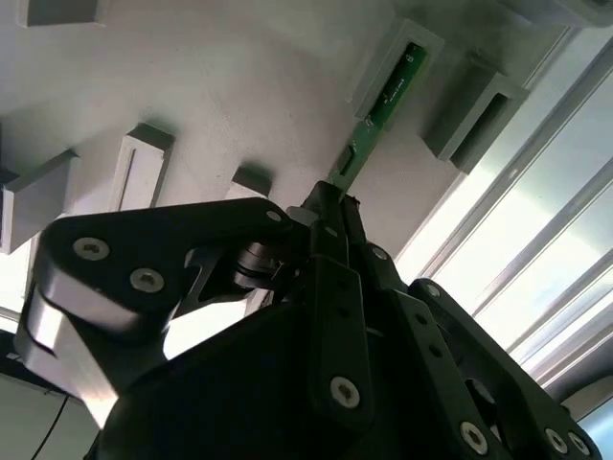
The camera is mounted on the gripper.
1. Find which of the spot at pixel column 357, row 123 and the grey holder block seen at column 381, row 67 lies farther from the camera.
The spot at pixel column 357, row 123
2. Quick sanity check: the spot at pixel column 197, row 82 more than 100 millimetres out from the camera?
Yes
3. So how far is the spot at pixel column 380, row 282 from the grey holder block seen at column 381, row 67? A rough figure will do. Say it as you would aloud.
Seventy-five millimetres
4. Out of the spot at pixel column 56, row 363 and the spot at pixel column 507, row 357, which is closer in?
The spot at pixel column 56, row 363
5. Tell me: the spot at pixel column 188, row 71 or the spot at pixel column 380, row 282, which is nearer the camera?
The spot at pixel column 380, row 282
